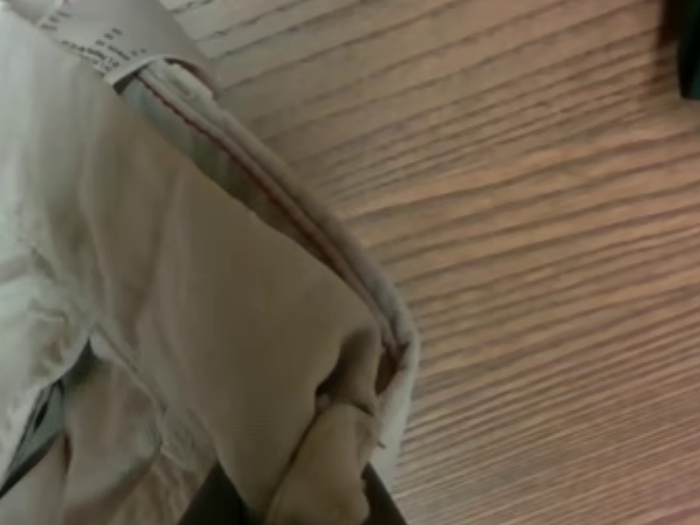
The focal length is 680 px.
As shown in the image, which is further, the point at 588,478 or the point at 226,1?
the point at 588,478

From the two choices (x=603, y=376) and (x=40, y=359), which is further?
(x=603, y=376)

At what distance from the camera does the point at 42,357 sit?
21.4 cm

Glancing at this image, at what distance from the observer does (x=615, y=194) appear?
25.5cm

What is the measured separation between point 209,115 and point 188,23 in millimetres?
30

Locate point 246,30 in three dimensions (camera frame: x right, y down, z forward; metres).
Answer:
(-0.033, -0.074, 0.211)

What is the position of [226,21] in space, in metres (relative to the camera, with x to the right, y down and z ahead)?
(-0.040, -0.076, 0.209)

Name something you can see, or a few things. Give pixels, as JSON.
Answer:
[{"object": "waistband", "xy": [255, 211]}]

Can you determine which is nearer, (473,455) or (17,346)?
(17,346)

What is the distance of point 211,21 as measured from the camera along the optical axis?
208 millimetres

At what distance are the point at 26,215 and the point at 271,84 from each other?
0.088 metres

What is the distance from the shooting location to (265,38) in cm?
21.3

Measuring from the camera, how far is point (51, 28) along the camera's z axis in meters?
0.195

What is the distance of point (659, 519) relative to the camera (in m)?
0.296

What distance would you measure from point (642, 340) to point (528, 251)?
2.48 inches

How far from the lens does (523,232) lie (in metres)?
0.250

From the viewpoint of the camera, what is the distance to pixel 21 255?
0.675ft
